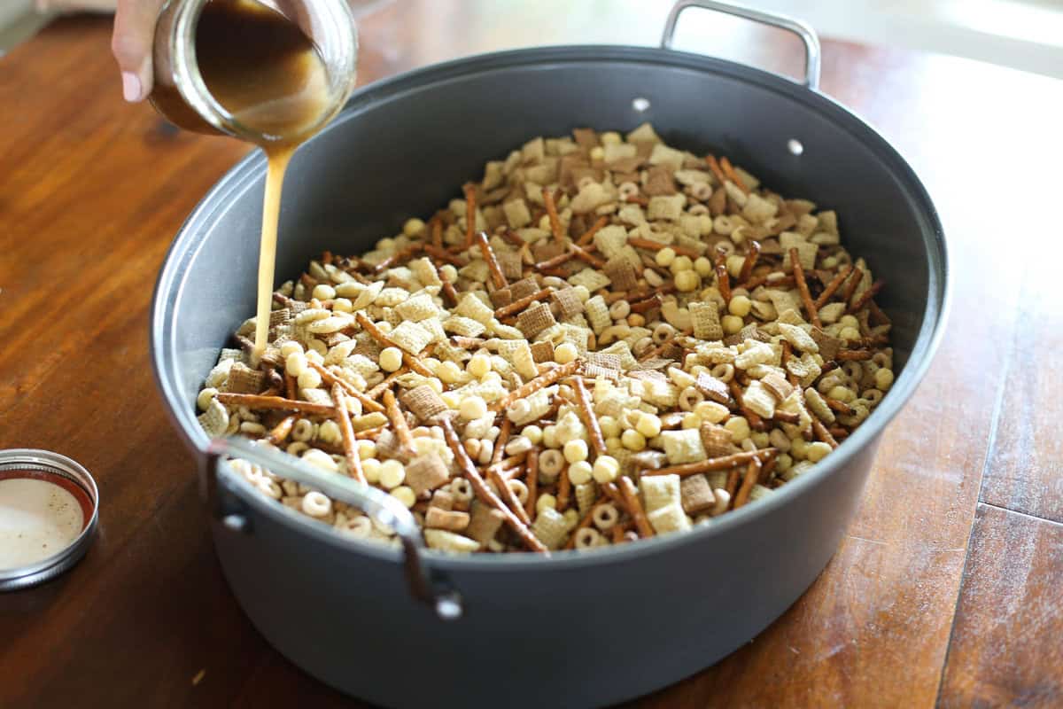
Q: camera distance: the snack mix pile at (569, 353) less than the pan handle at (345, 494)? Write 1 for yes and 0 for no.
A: 0
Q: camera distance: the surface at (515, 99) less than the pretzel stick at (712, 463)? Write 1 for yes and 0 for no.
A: 0
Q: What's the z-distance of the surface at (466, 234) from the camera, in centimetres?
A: ~96.4 cm
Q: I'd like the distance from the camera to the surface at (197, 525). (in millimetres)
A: ~804 mm
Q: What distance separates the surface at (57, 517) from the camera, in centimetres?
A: ~79.3 cm
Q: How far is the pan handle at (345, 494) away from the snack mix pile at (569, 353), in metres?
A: ~0.249 m
